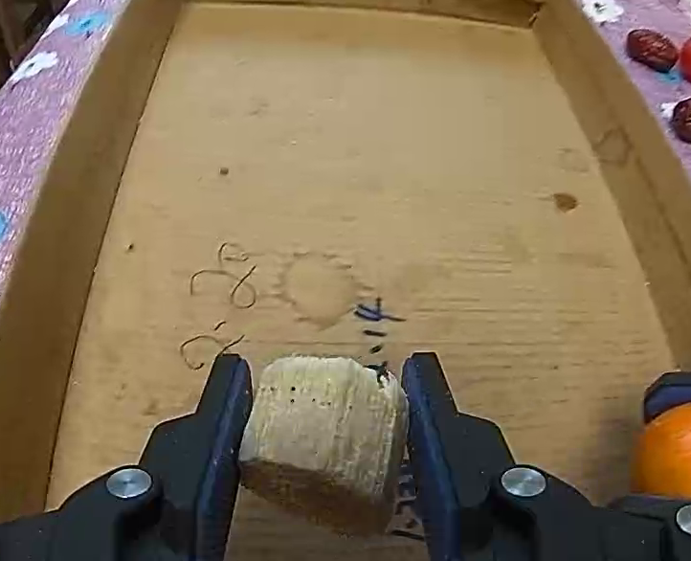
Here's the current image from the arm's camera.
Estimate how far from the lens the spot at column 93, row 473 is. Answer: 140 millimeters.
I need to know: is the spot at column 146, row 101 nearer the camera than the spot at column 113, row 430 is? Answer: No.
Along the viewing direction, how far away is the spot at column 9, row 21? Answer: 1144 millimeters.
